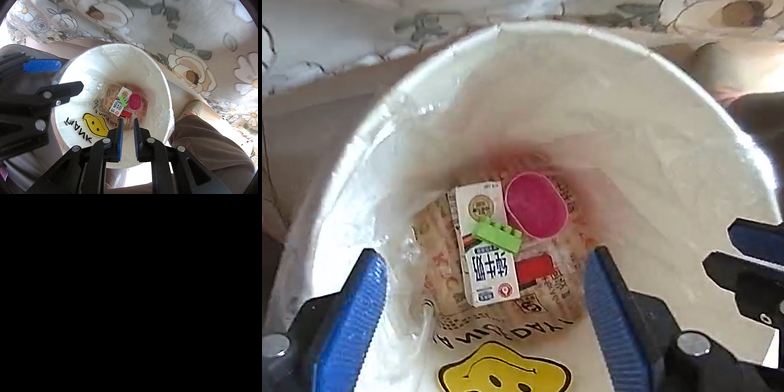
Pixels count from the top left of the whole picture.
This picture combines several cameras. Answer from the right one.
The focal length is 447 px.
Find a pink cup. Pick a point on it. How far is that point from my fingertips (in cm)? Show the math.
Where the fingertips would meet: pixel (488, 265), depth ~ 13.1 cm
Pink cup: pixel (537, 205), depth ~ 42.8 cm
Ahead = object depth - fingertip depth = 42.8 - 13.1 = 29.7 cm
Right of the fingertips ~ 4.7 cm
Down from the fingertips ~ 1.9 cm
Total distance = sqrt(ahead**2 + right**2 + down**2) = sqrt(29.7**2 + 4.7**2 + 1.9**2) = 30.1 cm
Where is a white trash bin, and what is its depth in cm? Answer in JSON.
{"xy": [716, 131], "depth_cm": 21.4}
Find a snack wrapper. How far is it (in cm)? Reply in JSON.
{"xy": [550, 291], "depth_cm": 42.1}
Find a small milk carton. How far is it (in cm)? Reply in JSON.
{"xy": [485, 248], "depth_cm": 42.1}
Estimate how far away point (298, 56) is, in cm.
15.1
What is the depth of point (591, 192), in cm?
40.7
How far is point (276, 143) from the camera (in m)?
0.46
